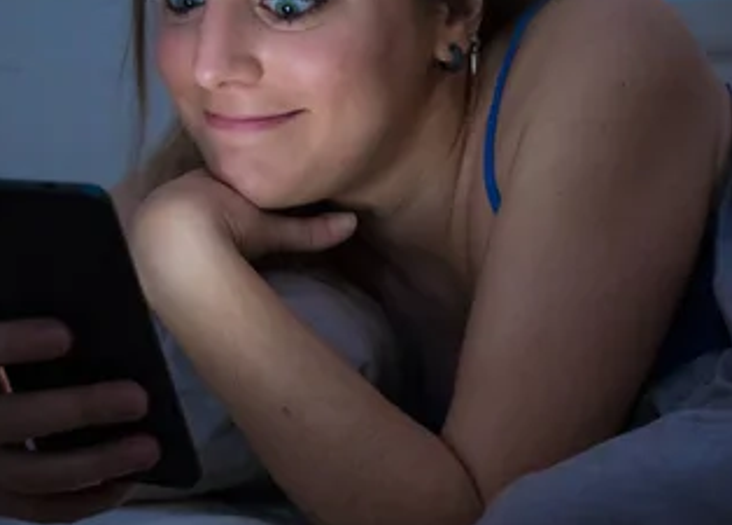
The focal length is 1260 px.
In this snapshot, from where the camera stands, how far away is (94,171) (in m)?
1.22

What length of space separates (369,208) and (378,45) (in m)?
0.19

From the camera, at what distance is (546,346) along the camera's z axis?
0.76 metres

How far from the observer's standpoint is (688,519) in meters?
0.61

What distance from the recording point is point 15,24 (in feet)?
3.52

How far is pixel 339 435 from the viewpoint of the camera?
76 centimetres

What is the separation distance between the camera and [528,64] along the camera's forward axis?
2.93ft

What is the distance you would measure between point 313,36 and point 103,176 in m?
0.47

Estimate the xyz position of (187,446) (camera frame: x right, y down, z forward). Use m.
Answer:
(-0.10, 0.10, 0.68)

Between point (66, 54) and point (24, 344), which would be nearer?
point (24, 344)

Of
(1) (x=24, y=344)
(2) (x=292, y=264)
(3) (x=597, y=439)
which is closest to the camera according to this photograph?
(1) (x=24, y=344)

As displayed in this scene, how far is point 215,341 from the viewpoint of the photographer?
31.7 inches

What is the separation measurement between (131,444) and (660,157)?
393 mm

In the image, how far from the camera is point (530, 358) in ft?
2.49

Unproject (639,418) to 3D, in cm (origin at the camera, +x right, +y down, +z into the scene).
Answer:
(19, 11, 88)

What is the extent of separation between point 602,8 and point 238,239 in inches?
12.0

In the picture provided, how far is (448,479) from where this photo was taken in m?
0.75

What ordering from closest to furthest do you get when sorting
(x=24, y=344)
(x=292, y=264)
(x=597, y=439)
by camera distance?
(x=24, y=344) → (x=597, y=439) → (x=292, y=264)

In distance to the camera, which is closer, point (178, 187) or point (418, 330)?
point (178, 187)

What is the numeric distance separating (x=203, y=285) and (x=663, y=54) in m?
0.35

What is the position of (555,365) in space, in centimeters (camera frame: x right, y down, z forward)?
(11, 6, 76)

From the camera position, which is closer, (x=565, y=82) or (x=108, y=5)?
(x=565, y=82)

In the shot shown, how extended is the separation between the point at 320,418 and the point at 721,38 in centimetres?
102
